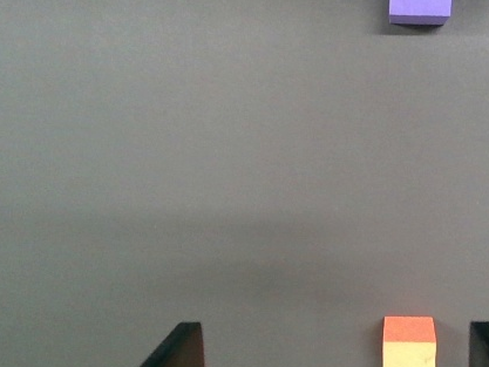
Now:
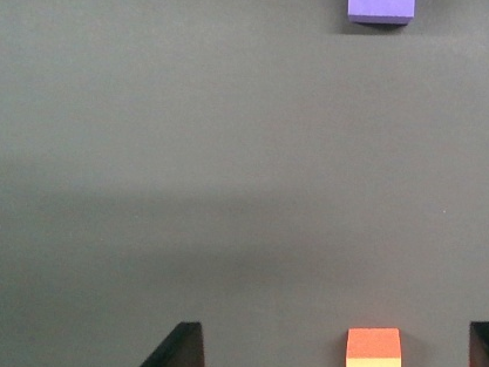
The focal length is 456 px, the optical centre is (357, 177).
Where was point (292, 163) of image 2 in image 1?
[333, 156]
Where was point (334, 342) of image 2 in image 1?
[371, 330]
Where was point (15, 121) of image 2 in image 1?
[83, 116]
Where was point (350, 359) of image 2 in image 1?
[386, 343]
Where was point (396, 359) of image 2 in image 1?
[431, 344]
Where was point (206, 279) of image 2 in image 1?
[251, 266]
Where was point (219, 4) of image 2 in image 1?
[269, 8]
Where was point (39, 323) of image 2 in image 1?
[96, 304]
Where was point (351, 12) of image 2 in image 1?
[391, 12]
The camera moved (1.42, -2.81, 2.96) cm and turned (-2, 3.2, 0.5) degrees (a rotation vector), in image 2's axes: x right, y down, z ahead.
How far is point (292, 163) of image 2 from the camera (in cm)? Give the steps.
In image 1: (333, 156)
Lens distortion: small
With the camera's turn undone = (333, 156) rotated by (2, -3.2, -0.5) degrees = (307, 140)
Shift in y = 140 - 163 = -23 px
Pixels from centre = 140 - 177 = -37 px
Depth = (focal length * move down - pixels from centre * move ahead) / shift = (456 * (-2.81) - (-37) * 2.96) / (-23) = (-1281.36 - (-109.52)) / (-23) = -1171.84 / (-23) = 50.9 cm
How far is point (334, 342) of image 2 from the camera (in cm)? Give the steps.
In image 1: (371, 330)
Lens distortion: small
With the camera's turn undone = (371, 330) rotated by (2, -3.2, -0.5) degrees = (347, 312)
Shift in y = 312 - 342 = -30 px
Pixels from centre = 312 - 177 = 135 px
Depth = (focal length * move down - pixels from centre * move ahead) / shift = (456 * (-2.81) - 135 * 2.96) / (-30) = (-1281.36 - 399.6) / (-30) = -1680.96 / (-30) = 56.0 cm
